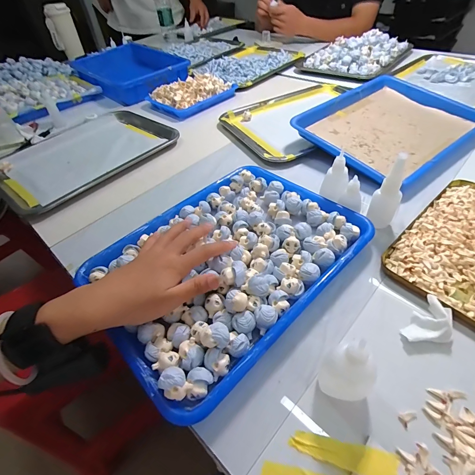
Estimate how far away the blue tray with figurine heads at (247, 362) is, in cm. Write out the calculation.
Endpoints: (355, 212), (162, 417)
True size ≈ 36.4 cm
Size in the image = √((355 - 162)² + (417 - 212)²) = 282 px
Focal length ≈ 280 px
Depth = focal length × true size / size in the image = 280 × 36.4 / 282 = 36.1 cm
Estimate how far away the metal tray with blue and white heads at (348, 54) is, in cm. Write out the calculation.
Endpoints: (299, 70), (409, 43)
True size ≈ 35.6 cm
Size in the image = √((409 - 299)² + (70 - 43)²) = 113 px
Depth = focal length × true size / size in the image = 280 × 35.6 / 113 = 88.2 cm
